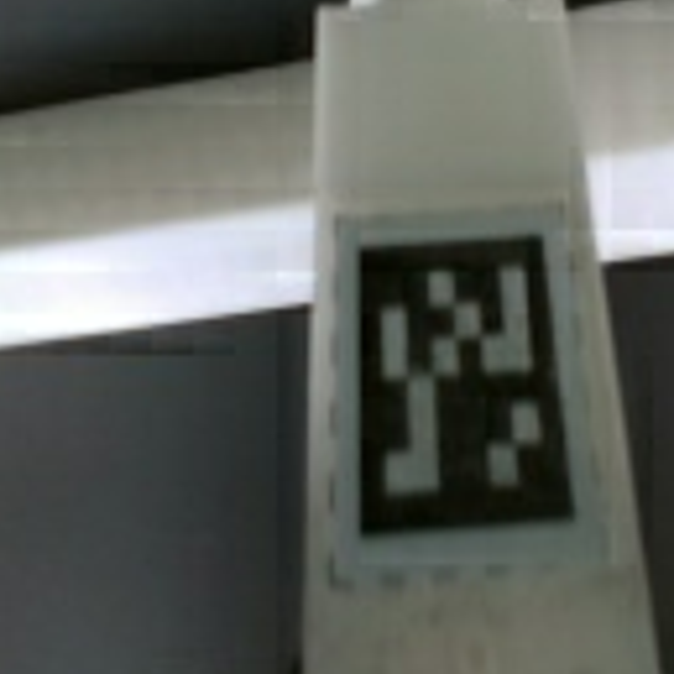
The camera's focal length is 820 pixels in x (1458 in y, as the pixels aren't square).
The point at x=216, y=624 is how far from the camera? In cm, please. Leave out the unit. 35.6
checking depth order, the point at x=629, y=164 or the point at x=175, y=305 nearer the camera? point at x=629, y=164
What is the depth value of the point at x=598, y=201? In cm, please. Leave out the unit. 18.7
how far away is the point at x=143, y=154 from the camera in this shot
In cm, please. Leave out the unit. 21.5
depth of the point at x=587, y=65
In cm, please. Leave out the unit. 19.1
How far from the camera would you say the point at x=242, y=305 is? In cm, please. Leave out the unit. 21.0
